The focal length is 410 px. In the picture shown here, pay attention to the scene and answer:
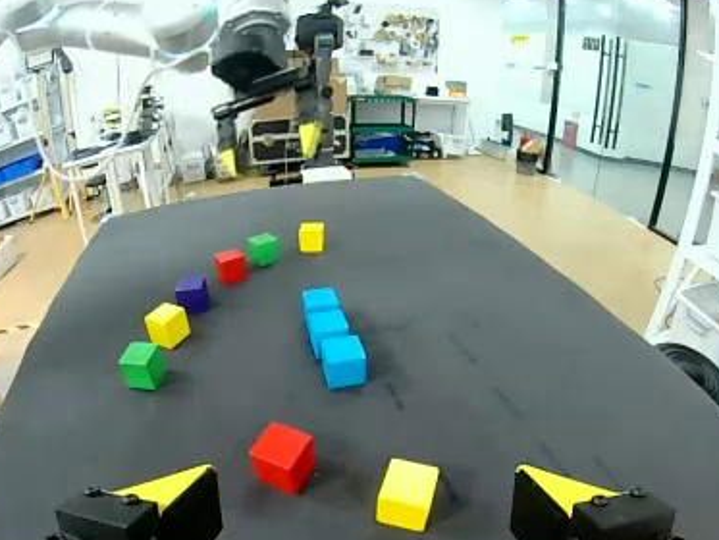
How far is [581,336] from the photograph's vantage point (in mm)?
379

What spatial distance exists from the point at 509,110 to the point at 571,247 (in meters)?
2.92

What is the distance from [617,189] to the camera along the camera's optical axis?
331.4cm

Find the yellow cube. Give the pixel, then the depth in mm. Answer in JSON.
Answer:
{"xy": [407, 494], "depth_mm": 198}

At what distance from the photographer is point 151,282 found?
1.581 ft

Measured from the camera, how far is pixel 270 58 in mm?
412

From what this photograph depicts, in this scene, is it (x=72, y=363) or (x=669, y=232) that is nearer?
(x=72, y=363)

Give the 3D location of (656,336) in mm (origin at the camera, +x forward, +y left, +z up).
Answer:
(1327, -1208, -228)

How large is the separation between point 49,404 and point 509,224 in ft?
9.28

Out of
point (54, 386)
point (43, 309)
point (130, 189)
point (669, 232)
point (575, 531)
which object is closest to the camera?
point (575, 531)

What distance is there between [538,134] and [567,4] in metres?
1.64

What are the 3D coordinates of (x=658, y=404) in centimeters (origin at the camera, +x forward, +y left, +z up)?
(28.5, -27.4, -11.3)

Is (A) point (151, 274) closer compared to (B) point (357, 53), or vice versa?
(A) point (151, 274)

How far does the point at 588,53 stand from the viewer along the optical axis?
3.25 meters

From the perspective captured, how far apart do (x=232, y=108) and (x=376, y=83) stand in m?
4.36

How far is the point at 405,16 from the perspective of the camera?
405.9cm

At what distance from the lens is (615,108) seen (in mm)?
3131

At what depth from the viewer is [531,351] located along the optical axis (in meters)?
0.36
